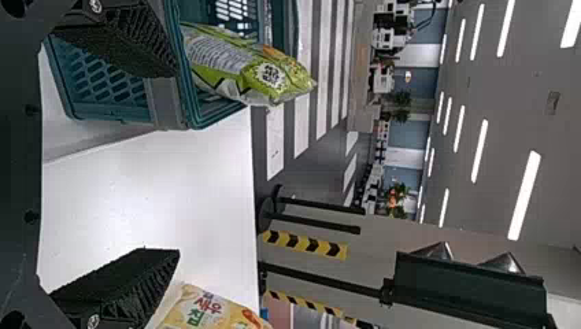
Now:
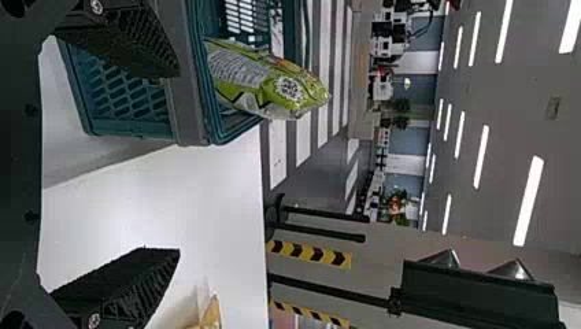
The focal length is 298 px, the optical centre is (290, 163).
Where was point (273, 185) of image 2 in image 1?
[270, 176]
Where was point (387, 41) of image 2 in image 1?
[388, 33]
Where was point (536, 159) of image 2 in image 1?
[533, 155]
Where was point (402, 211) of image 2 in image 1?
[399, 204]
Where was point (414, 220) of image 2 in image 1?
[412, 213]
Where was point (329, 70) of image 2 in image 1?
[329, 61]
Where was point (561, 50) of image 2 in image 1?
[562, 44]
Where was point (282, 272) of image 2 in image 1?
[278, 261]
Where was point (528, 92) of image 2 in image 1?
[528, 87]
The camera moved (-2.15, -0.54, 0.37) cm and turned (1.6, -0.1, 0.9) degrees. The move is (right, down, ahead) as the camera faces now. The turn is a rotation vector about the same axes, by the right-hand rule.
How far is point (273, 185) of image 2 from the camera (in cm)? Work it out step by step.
Same point in image 1: (270, 176)
Lens distortion: small
With the camera's turn undone = (270, 176) rotated by (-1.6, 0.1, -0.9) degrees = (271, 185)
Parallax in x = 271 - 273 = -2 px, too small to triangulate
Depth: about 284.8 cm
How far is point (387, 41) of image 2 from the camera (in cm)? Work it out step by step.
Same point in image 1: (388, 33)
Lens distortion: small
With the camera's turn undone = (388, 33) rotated by (-1.6, 0.1, -0.9) degrees = (385, 41)
Parallax in x = 385 - 387 = -2 px, too small to triangulate
Depth: about 840.1 cm
